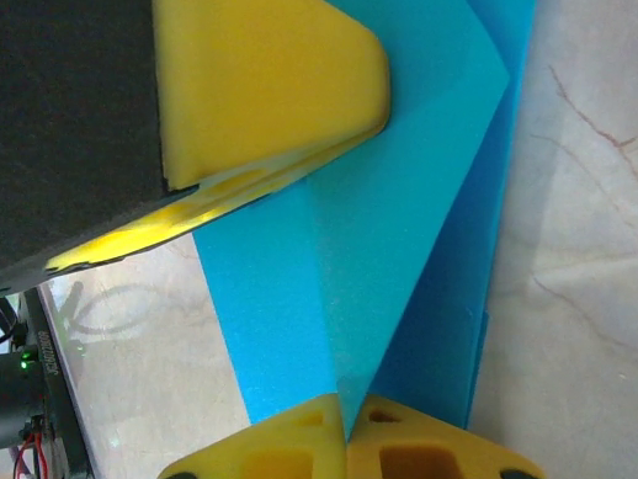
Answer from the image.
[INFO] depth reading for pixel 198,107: 6 cm
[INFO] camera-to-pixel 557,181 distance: 7 cm
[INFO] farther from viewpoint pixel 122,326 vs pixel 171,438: Pixel 122,326
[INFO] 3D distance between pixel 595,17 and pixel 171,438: 18 cm
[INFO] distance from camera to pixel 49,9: 6 cm
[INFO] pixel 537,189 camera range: 7 cm
